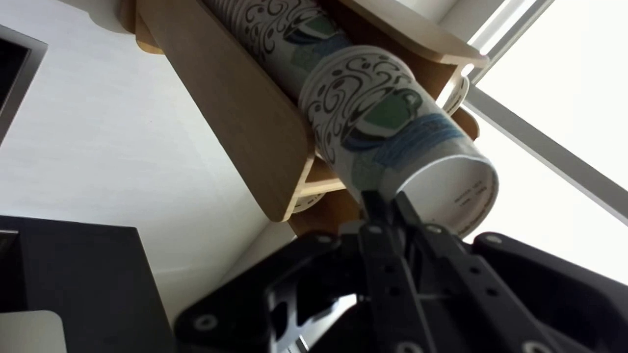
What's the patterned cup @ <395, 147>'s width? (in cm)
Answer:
Maybe 6.3 cm.
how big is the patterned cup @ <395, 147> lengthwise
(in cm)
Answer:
Roughly 13.1 cm at its longest.
